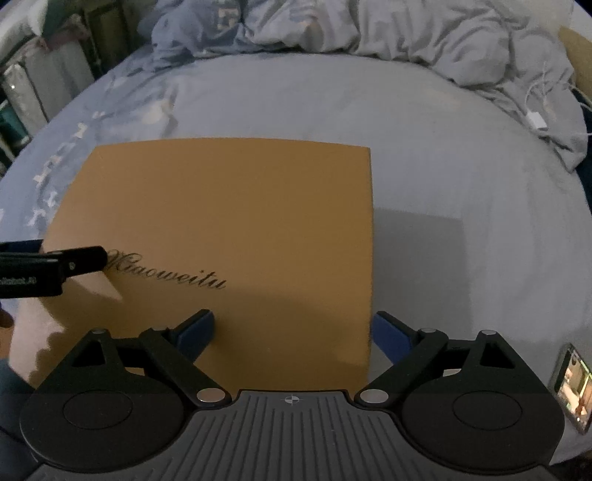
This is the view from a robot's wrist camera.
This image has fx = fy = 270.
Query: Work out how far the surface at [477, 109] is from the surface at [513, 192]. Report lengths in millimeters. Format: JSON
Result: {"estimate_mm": 265}
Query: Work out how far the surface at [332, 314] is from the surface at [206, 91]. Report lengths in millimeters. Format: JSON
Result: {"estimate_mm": 530}
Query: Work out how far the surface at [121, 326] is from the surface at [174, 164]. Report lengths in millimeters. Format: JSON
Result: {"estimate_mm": 117}
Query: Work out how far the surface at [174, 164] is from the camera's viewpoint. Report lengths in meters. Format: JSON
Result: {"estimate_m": 0.182}
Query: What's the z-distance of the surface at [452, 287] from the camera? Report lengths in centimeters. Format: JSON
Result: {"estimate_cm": 25.5}
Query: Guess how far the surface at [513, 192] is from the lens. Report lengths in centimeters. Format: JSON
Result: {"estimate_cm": 32.8}
